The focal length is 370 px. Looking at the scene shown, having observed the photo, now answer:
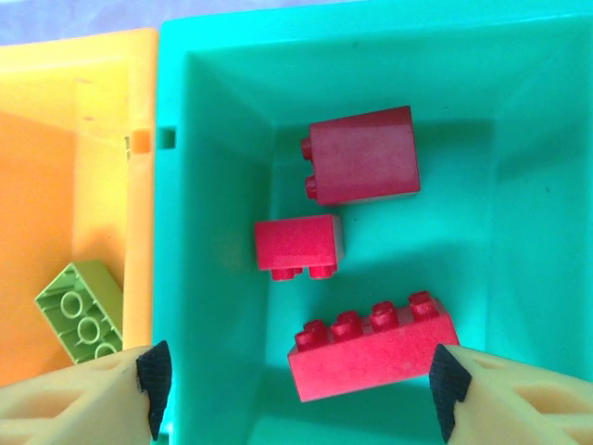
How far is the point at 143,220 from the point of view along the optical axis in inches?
4.29

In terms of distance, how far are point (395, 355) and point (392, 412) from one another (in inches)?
1.89

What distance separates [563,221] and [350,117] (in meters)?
0.08

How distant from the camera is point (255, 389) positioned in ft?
0.55

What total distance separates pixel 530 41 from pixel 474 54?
1.3 centimetres

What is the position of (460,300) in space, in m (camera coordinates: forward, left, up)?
(0.158, -0.071, -0.032)

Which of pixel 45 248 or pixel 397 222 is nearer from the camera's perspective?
pixel 397 222

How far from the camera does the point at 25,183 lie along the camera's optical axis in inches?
7.34

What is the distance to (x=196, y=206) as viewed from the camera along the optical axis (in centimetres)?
11.1

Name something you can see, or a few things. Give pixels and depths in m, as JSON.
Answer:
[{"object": "lime brick", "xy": [82, 307], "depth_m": 0.181}]

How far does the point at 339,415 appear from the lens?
0.557ft

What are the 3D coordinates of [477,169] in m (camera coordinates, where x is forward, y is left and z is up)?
(0.155, -0.077, 0.025)

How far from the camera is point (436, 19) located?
0.09 meters

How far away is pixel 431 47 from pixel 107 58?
3.80 inches

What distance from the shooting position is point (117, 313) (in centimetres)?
18.1

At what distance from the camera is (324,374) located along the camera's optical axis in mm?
140

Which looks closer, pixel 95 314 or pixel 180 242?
pixel 180 242
